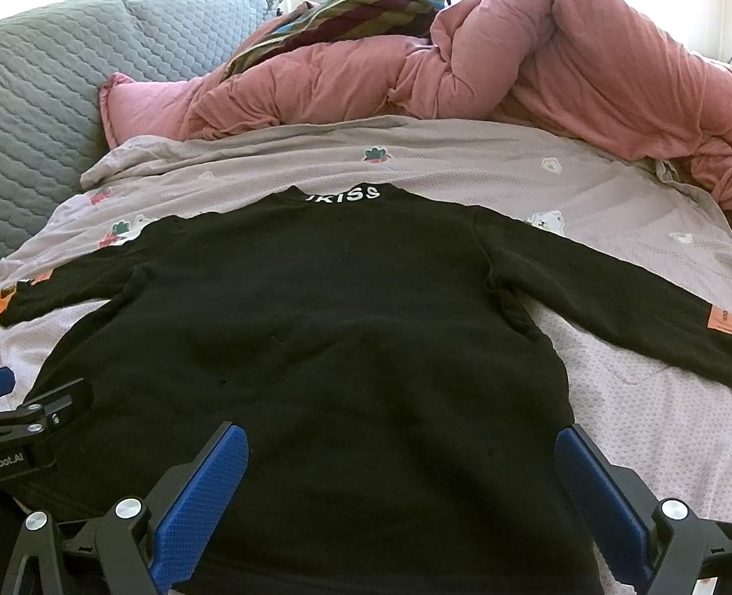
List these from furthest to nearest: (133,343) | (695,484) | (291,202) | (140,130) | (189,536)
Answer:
(140,130) > (291,202) > (133,343) > (695,484) > (189,536)

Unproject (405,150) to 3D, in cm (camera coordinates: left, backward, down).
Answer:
(-6.2, -60.7, -24.8)

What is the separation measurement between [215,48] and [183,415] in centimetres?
149.2

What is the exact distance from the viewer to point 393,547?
0.155 m

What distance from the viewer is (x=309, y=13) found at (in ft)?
2.319

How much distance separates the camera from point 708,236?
0.359 meters

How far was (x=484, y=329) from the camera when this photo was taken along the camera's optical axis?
267 mm

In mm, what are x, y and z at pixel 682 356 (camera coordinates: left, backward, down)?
(-246, -219, 42)

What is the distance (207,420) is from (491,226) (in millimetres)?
335

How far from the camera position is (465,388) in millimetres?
213

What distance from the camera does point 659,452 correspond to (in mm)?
168

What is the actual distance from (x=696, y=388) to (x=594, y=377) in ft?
0.315

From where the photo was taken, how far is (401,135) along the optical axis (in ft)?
2.097

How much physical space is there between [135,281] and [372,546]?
35.2cm

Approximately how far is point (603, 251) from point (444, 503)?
0.332 metres

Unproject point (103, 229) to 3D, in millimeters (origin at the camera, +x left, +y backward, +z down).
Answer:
(435, -514, -117)

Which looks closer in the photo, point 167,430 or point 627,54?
point 167,430

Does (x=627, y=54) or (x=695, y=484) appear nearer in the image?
(x=695, y=484)

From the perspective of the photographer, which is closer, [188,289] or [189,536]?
[189,536]

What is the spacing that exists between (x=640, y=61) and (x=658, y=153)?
17.7 centimetres

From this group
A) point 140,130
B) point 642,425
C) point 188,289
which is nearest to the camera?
point 642,425

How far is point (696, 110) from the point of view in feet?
1.189

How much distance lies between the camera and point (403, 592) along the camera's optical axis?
137 millimetres
